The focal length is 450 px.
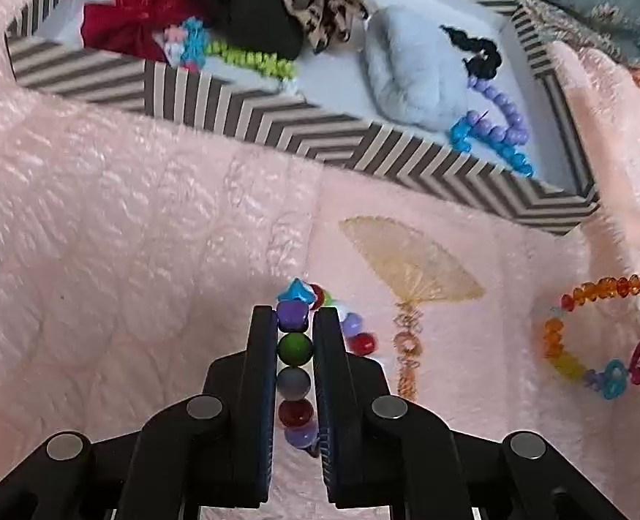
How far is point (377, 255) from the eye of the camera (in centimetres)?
20.2

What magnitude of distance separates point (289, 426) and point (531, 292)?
0.517ft

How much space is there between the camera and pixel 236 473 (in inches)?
2.77

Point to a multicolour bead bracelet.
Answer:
(295, 359)

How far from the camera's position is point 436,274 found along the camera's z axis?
0.207 meters

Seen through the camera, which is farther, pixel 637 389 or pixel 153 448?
pixel 637 389

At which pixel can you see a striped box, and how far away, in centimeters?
(268,125), 19.5 centimeters

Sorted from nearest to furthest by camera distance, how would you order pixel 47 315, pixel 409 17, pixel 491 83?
pixel 47 315 → pixel 409 17 → pixel 491 83

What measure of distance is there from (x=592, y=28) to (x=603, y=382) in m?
0.434

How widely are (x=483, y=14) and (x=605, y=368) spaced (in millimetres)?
307

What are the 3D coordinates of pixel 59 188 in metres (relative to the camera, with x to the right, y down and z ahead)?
(-0.109, -0.028, 0.164)

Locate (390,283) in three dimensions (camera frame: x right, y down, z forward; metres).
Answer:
(0.031, 0.010, 0.197)

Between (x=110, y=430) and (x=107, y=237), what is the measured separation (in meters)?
0.075

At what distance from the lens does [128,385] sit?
0.140 metres

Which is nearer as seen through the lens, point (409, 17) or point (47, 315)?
point (47, 315)

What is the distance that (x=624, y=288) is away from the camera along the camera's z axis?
6.61 inches

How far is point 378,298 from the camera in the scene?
0.191 metres

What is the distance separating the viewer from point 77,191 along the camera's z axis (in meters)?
0.167

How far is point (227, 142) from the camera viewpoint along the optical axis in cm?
20.5
